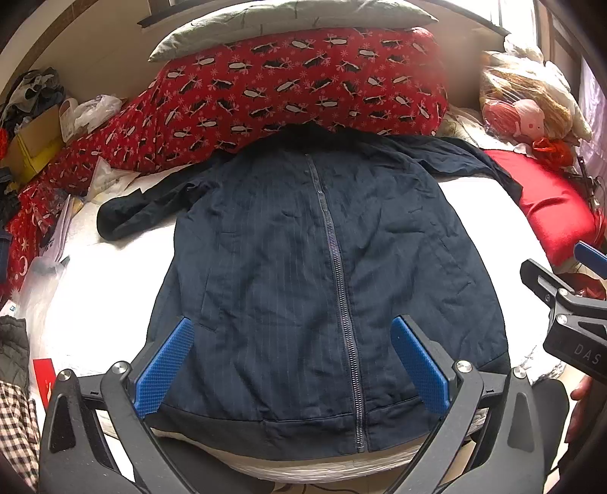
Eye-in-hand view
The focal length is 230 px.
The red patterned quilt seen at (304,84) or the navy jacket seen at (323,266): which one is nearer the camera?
The navy jacket
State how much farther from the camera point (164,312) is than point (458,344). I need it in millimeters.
Roughly 74mm
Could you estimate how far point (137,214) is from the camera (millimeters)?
Roughly 388mm
